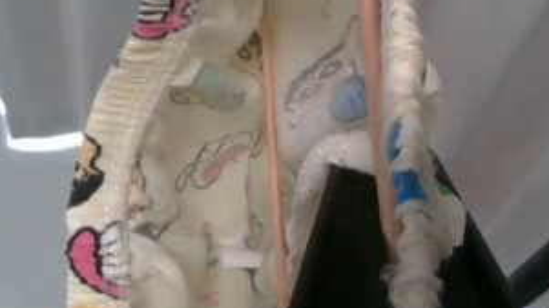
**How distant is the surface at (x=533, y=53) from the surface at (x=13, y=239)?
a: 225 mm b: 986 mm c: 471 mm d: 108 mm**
b

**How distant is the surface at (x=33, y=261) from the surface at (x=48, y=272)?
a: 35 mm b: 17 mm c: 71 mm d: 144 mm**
a

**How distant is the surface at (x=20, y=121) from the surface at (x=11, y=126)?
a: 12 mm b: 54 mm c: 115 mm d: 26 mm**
d

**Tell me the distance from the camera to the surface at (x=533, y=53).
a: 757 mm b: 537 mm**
a

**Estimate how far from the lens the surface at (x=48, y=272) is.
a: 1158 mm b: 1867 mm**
a

